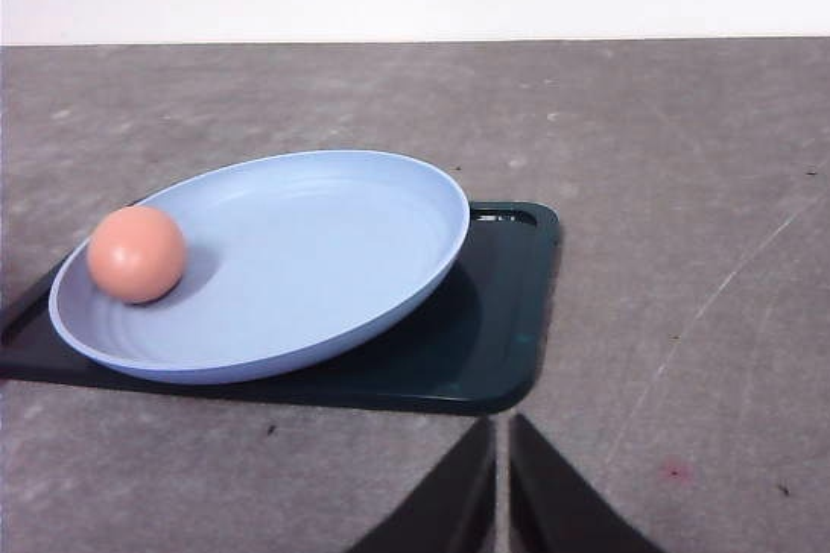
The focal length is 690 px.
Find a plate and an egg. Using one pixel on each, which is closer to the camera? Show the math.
Plate: at (321, 265), depth ≈ 35.8 cm
Egg: at (139, 254), depth ≈ 32.0 cm
Comparison: 32.0 < 35.8
Closer to the camera: egg
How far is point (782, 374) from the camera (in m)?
0.288
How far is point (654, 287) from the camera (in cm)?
34.3
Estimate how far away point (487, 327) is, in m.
0.317
